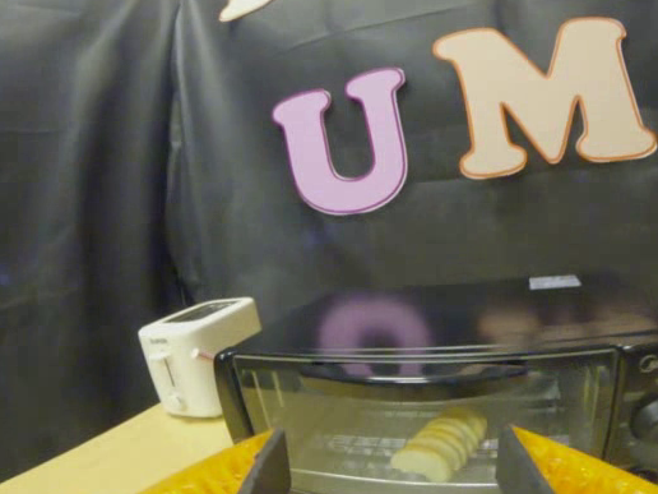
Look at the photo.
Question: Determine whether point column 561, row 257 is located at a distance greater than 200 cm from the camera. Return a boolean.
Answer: False

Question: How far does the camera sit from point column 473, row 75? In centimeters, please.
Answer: 68.7 cm

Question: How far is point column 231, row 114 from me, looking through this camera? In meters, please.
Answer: 0.956 m

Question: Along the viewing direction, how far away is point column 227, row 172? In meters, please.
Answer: 0.966 m

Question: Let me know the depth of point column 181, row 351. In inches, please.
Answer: 22.2 in

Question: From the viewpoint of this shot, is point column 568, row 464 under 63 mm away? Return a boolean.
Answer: False

